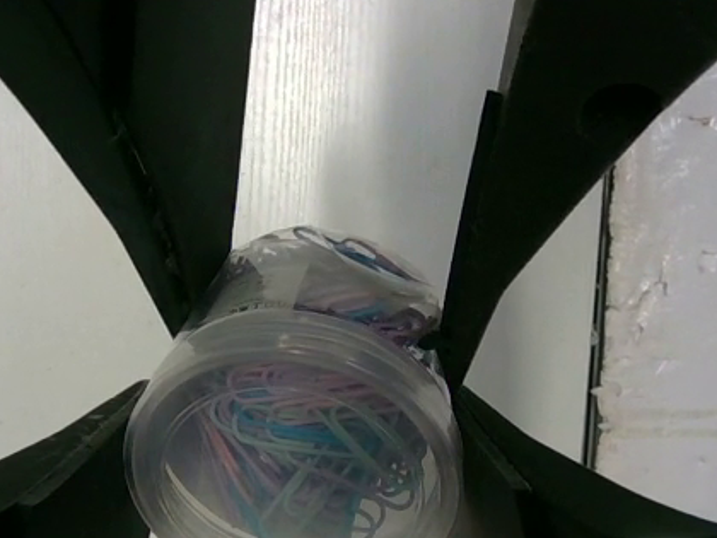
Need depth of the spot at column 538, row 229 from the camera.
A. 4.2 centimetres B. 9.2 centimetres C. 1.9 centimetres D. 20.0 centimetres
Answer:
B. 9.2 centimetres
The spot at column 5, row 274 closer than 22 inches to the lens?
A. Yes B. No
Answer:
A. Yes
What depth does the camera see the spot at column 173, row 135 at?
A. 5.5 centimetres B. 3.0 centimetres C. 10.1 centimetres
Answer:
C. 10.1 centimetres
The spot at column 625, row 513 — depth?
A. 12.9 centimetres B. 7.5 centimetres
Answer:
B. 7.5 centimetres
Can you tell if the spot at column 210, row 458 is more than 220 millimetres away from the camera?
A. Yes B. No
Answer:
B. No
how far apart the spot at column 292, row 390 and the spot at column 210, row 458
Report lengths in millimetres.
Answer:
23 millimetres
